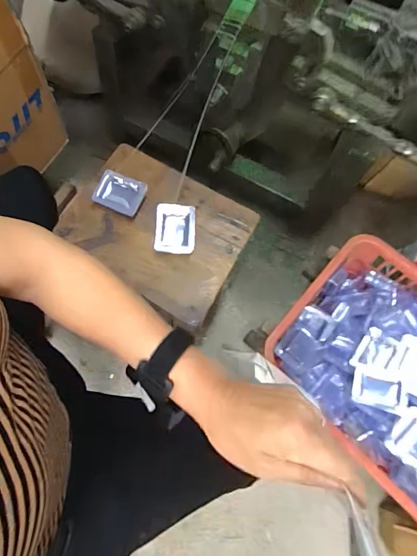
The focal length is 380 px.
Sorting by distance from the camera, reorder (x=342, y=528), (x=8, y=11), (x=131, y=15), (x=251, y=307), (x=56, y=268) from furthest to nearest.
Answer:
(x=251, y=307), (x=342, y=528), (x=131, y=15), (x=8, y=11), (x=56, y=268)

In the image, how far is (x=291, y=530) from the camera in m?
1.021

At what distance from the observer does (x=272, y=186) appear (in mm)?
1071

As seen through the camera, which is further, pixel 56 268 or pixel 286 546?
pixel 286 546

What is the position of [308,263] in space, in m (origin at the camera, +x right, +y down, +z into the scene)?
(0.299, -0.056, 1.203)

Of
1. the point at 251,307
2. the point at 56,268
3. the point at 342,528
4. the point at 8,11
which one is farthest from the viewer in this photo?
the point at 251,307

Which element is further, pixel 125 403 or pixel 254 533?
pixel 254 533

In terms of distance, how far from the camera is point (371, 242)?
872 millimetres

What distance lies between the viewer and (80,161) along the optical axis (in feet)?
3.956

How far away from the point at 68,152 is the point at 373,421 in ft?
3.665

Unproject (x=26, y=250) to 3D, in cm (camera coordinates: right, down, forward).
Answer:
(-16.3, -2.6, 32.5)

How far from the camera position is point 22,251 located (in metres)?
0.323

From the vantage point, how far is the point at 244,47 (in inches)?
27.74

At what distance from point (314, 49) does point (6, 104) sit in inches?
23.10

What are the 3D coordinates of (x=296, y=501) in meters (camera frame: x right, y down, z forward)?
(0.205, 0.525, 1.029)

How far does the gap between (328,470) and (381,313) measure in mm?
615

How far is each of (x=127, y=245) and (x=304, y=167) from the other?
0.937m

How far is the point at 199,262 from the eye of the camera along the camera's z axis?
2.282 feet

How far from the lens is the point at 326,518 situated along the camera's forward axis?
1011 millimetres

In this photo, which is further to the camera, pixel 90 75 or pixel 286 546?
pixel 90 75

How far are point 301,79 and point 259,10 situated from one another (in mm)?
143

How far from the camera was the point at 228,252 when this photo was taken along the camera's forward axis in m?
0.706

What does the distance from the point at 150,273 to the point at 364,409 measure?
1.525 feet
